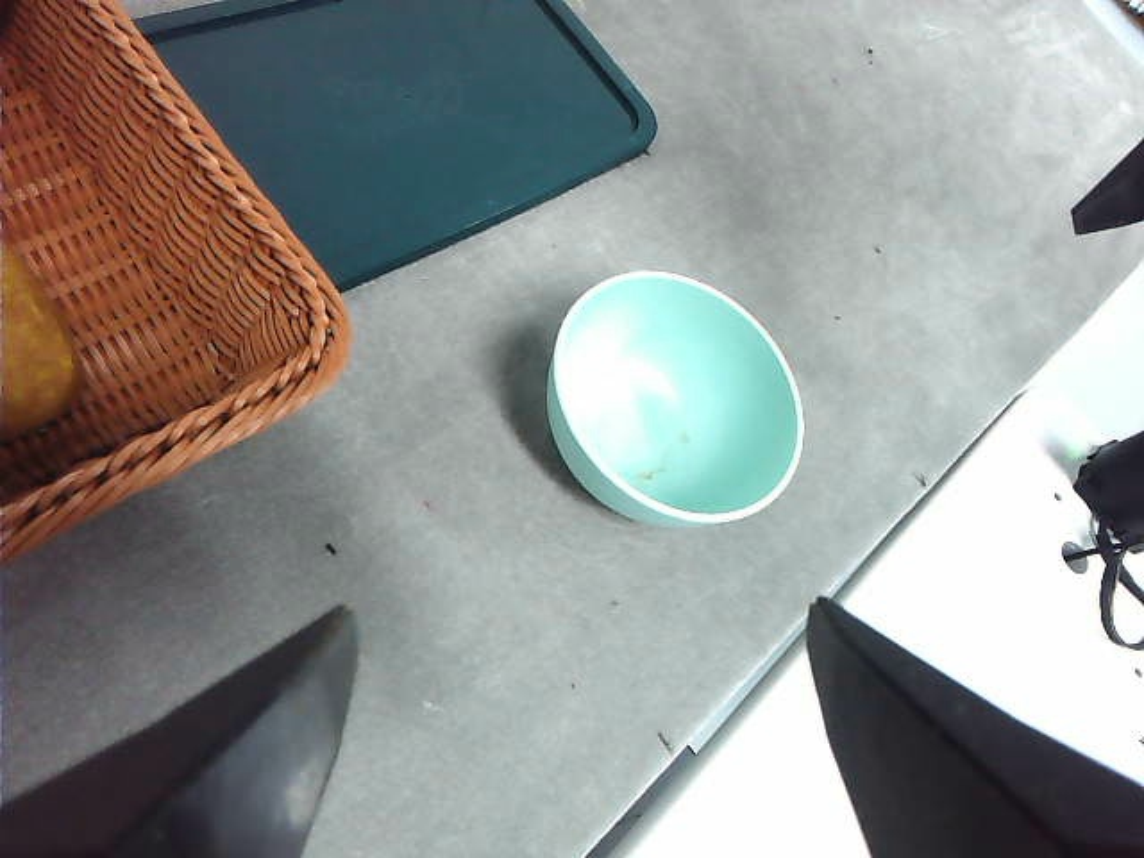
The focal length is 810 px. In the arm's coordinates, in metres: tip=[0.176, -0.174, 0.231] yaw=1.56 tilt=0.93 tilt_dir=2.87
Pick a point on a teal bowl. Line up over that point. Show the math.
Teal bowl: at (678, 399)
Where the gripper would land: (401, 787)
Gap right in the picture ≈ 0.117 m
Gap up in the picture ≈ 0.182 m
Picture right, in the arm's axes = (cos(yaw), sin(yaw)) = (cos(1.56), sin(1.56)) = (0.011, 1.000)
Picture up, in the arm's axes = (-sin(yaw), cos(yaw)) = (-1.000, 0.011)
Move = gap right × picture right + gap up × picture up = 0.117 × (0.011, 1.000) + 0.182 × (-1.000, 0.011) = (-0.181, 0.119) m
Target = tip + move = (0.176, -0.174) + (-0.181, 0.119) = (-0.005, -0.055) m
Length of the move = √((-0.181)² + 0.119²) = 0.217 m
Lined up to begin with (within 0.02 m)? 0.217 ≥ 0.02, so no
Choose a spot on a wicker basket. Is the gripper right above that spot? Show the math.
Wicker basket: at (163, 304)
Where the gripper would land: (401, 787)
Gap right in the picture ≈ -0.116 m
Gap up in the picture ≈ 0.173 m
Picture right, in the arm's axes = (cos(yaw), sin(yaw)) = (cos(1.56), sin(1.56)) = (0.011, 1.000)
Picture up, in the arm's axes = (-sin(yaw), cos(yaw)) = (-1.000, 0.011)
Move = gap right × picture right + gap up × picture up = -0.116 × (0.011, 1.000) + 0.173 × (-1.000, 0.011) = (-0.174, -0.114) m
Target = tip + move = (0.176, -0.174) + (-0.174, -0.114) = (0.002, -0.288) m
Length of the move = √((-0.174)² + (-0.114)²) = 0.208 m
Lined up (within 0.02 m)? 0.208 ≥ 0.02, so no
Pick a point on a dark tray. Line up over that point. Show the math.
Dark tray: at (395, 126)
Where the gripper would land: (401, 787)
Gap right in the picture ≈ -0.039 m
Gap up in the picture ≈ 0.308 m
Picture right, in the arm's axes = (cos(yaw), sin(yaw)) = (cos(1.56), sin(1.56)) = (0.011, 1.000)
Picture up, in the arm's axes = (-sin(yaw), cos(yaw)) = (-1.000, 0.011)
Move = gap right × picture right + gap up × picture up = -0.039 × (0.011, 1.000) + 0.308 × (-1.000, 0.011) = (-0.308, -0.036) m
Target = tip + move = (0.176, -0.174) + (-0.308, -0.036) = (-0.132, -0.210) m
Length of the move = √((-0.308)² + (-0.036)²) = 0.310 m
Lined up to begin with (within 0.02 m)? 0.310 ≥ 0.02, so no
